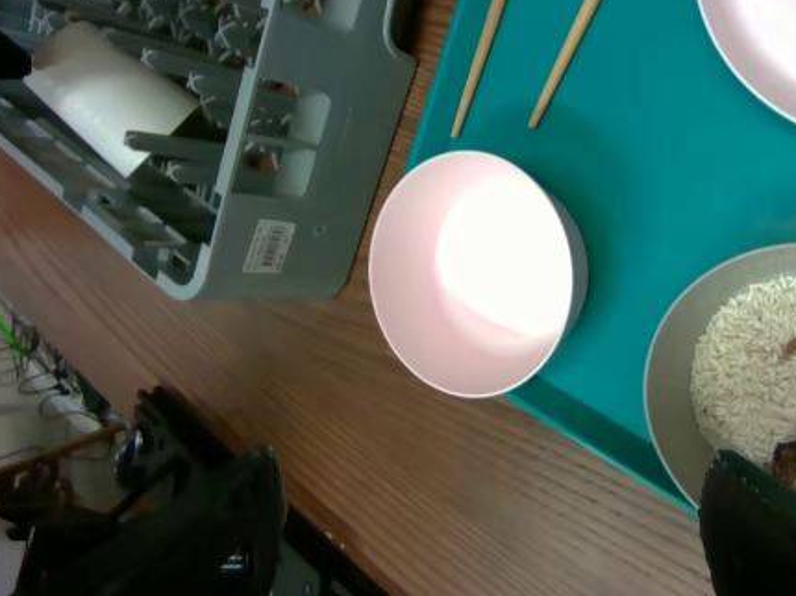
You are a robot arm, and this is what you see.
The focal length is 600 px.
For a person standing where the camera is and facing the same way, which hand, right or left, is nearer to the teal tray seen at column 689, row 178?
Right

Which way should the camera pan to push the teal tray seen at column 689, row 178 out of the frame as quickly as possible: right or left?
Left

